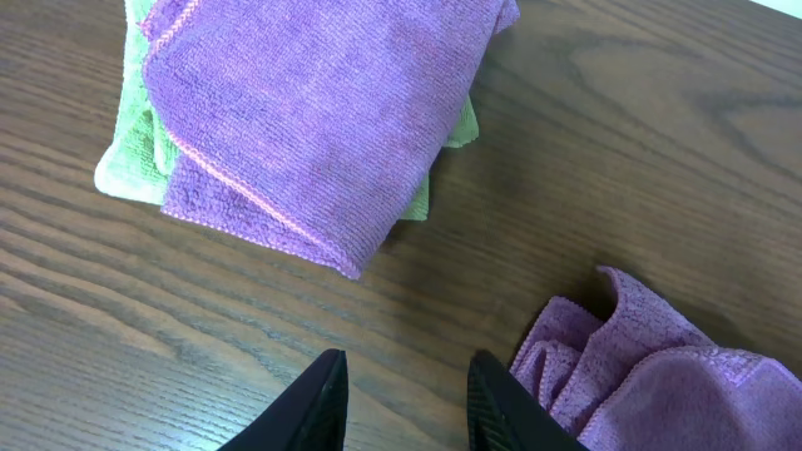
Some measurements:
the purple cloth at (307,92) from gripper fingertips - 12.1 cm
